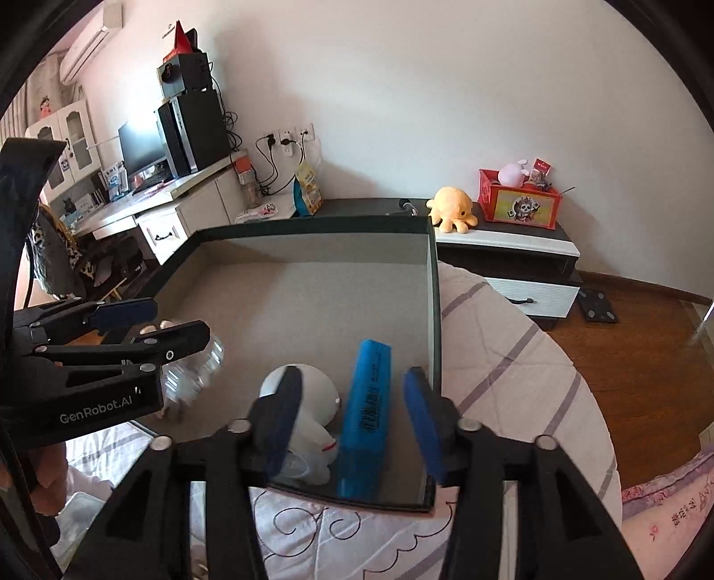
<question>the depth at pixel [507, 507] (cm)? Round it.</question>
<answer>11 cm.</answer>
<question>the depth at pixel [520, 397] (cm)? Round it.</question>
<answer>16 cm.</answer>
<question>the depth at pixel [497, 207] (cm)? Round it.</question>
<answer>90 cm.</answer>
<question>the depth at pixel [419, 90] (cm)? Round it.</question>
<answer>83 cm.</answer>
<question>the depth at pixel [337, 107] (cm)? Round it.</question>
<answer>94 cm.</answer>
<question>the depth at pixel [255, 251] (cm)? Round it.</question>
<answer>30 cm.</answer>
